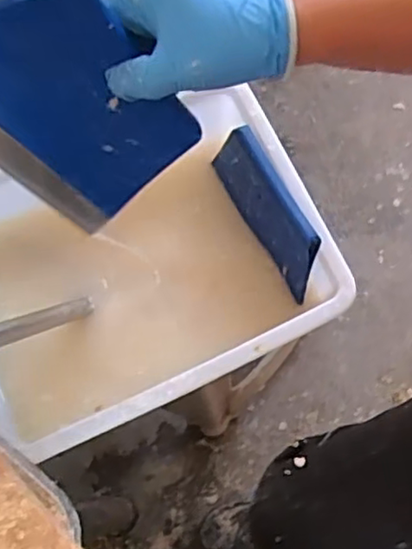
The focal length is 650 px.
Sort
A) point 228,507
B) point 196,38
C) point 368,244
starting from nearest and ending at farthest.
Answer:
point 196,38
point 228,507
point 368,244

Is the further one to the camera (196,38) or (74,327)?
(74,327)

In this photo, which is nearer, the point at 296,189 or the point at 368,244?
the point at 296,189

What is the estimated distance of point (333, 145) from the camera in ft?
3.586

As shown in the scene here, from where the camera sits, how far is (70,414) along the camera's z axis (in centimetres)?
62.2

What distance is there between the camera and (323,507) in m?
0.459

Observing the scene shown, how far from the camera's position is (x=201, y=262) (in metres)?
0.654

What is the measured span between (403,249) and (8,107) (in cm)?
74.1

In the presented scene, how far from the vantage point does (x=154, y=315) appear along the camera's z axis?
0.646 meters

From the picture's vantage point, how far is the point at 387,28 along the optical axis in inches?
15.20

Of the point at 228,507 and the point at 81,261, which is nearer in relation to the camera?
the point at 81,261

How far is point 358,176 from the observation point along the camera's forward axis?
1.064 m

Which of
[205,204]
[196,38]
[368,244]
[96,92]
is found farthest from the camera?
[368,244]

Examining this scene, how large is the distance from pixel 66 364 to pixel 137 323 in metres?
0.076

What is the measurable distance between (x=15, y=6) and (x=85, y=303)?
0.335m

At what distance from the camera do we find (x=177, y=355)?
2.086 ft

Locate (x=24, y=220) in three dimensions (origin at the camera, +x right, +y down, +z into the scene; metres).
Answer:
(-0.183, -0.055, 0.689)

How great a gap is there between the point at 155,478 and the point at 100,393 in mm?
355

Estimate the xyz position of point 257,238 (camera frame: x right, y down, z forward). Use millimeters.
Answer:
(54, -37, 668)

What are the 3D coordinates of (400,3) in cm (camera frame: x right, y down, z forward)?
(11.8, -16.4, 38.2)

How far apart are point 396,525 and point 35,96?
37.1 cm

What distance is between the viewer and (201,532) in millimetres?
889

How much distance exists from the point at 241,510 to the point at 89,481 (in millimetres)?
225
